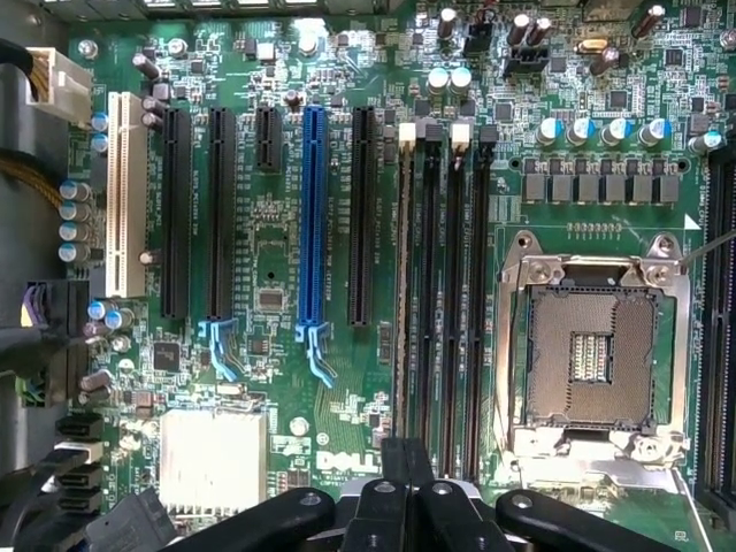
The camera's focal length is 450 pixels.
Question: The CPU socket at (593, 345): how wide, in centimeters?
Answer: 7.9 cm or so.

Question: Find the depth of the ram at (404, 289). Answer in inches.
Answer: Around 7.5 in.

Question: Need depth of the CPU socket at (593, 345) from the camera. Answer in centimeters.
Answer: I'd estimate 18.7 cm.

